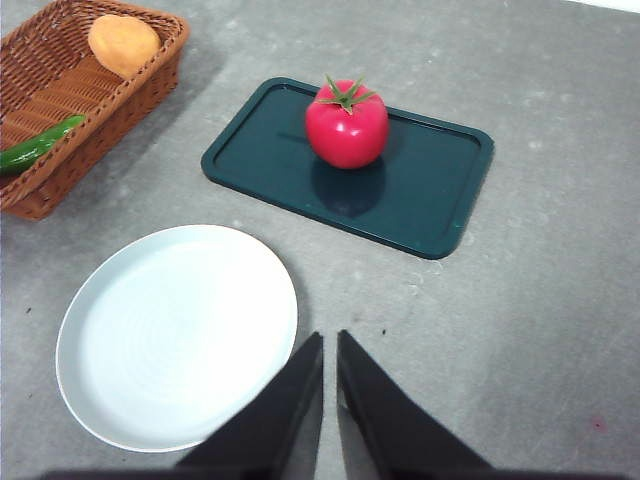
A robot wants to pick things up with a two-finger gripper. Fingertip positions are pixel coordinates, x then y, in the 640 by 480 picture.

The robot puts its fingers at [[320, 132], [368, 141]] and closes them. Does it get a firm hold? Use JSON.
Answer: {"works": false, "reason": "too_narrow"}

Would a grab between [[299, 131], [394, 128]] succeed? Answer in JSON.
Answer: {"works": true}

